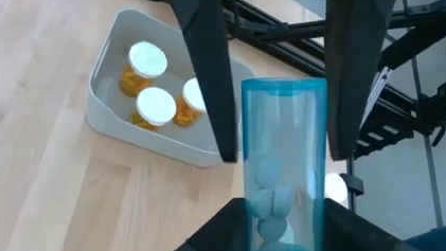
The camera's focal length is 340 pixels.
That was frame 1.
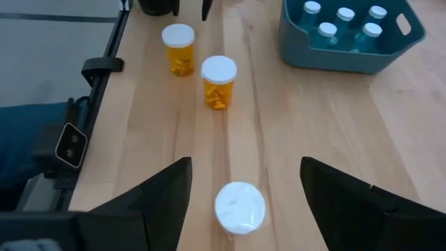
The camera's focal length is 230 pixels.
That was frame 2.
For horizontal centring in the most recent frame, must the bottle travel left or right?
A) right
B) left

B

